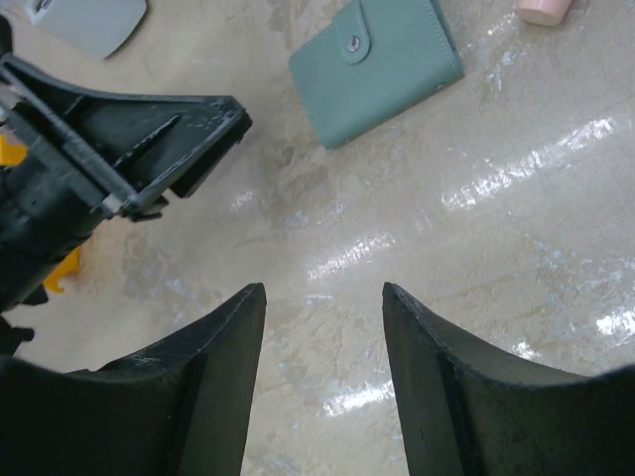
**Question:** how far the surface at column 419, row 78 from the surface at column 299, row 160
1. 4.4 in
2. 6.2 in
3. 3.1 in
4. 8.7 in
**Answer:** 1

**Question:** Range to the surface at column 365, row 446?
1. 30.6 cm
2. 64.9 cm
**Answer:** 1

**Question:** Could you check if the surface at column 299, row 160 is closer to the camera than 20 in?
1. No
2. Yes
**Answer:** 2

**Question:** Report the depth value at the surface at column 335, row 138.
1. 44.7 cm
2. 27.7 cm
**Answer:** 2

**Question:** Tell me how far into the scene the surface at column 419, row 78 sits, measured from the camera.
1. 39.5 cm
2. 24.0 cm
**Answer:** 2

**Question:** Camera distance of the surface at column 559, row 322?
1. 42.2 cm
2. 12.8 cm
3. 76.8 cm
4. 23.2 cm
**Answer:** 4

